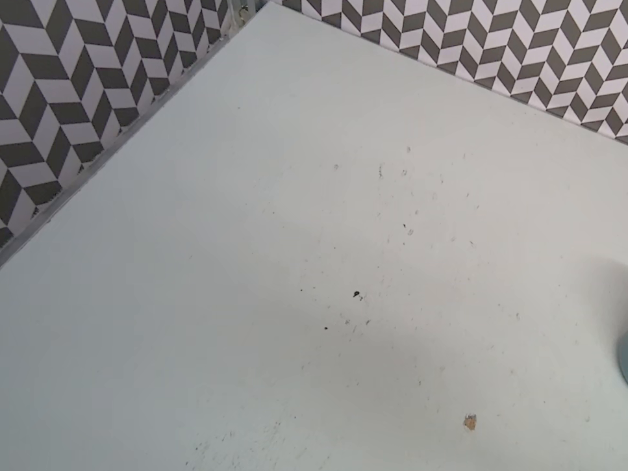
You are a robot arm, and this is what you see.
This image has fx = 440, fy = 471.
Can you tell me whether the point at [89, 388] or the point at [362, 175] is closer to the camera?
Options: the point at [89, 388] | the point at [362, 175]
the point at [89, 388]
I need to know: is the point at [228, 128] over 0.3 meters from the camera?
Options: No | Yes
Yes
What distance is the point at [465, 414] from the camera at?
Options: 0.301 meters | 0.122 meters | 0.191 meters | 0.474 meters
0.301 meters
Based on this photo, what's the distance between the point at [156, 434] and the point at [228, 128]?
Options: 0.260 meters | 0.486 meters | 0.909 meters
0.260 meters
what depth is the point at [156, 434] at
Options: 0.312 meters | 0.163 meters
0.312 meters
